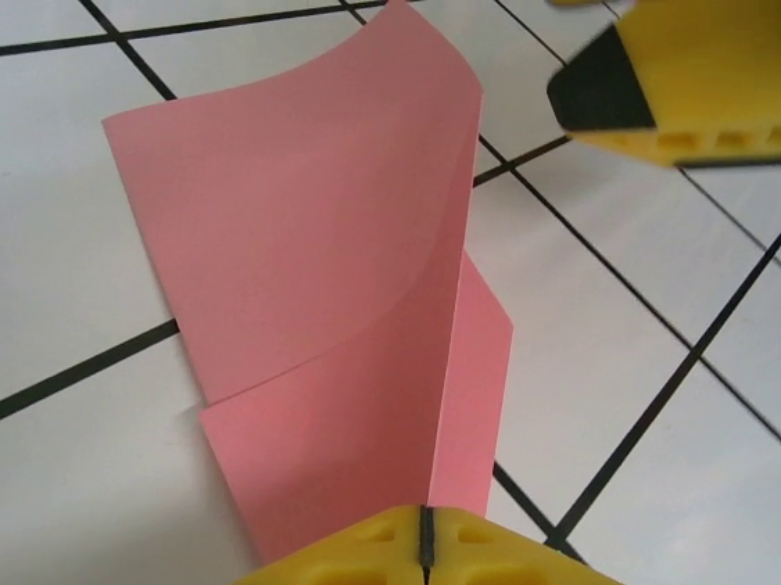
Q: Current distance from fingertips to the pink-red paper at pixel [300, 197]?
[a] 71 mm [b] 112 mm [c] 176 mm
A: b
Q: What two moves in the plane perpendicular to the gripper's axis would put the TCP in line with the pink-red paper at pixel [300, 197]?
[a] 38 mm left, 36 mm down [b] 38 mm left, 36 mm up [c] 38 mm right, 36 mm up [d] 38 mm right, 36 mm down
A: b
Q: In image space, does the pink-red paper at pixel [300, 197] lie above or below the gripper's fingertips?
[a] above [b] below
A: a
